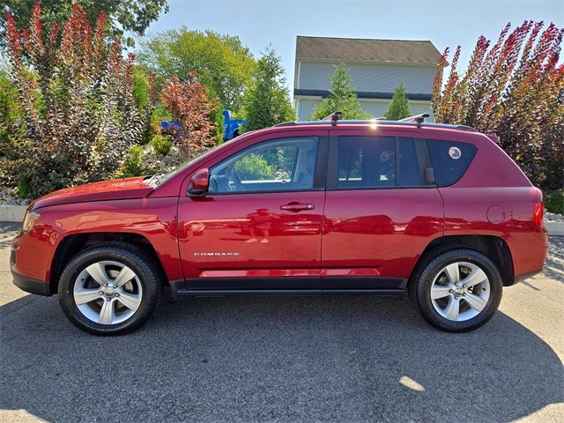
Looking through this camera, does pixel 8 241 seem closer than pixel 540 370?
No

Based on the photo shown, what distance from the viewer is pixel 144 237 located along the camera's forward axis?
2.98 m

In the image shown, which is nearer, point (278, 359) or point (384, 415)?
point (384, 415)

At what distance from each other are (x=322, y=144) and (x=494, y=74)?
637 centimetres

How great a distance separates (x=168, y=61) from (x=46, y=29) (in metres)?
22.2

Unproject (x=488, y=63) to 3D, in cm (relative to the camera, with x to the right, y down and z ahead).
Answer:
(445, -320, 756)

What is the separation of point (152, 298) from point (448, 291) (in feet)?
8.50

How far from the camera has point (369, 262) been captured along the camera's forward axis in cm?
307

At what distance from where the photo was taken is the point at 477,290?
319cm

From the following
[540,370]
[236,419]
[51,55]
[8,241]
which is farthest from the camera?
[51,55]

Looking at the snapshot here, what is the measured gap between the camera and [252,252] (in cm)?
298

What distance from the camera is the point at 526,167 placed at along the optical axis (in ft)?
25.5

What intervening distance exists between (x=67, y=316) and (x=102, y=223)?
0.87 m

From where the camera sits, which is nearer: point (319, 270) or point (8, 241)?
point (319, 270)

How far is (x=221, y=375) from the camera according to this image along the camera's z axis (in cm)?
251

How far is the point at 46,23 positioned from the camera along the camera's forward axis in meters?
15.6

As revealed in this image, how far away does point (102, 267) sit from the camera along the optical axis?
9.84 ft

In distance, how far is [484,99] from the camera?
7605 millimetres

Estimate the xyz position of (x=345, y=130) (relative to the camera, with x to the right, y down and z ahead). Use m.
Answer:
(0.58, -0.73, 3.17)

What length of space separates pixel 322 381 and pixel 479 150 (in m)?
2.42

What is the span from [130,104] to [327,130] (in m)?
6.41

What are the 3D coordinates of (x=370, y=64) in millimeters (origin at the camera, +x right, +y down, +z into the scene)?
(5803, -9614, 23016)

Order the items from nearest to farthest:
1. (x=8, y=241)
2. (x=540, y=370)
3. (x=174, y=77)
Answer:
1. (x=540, y=370)
2. (x=8, y=241)
3. (x=174, y=77)
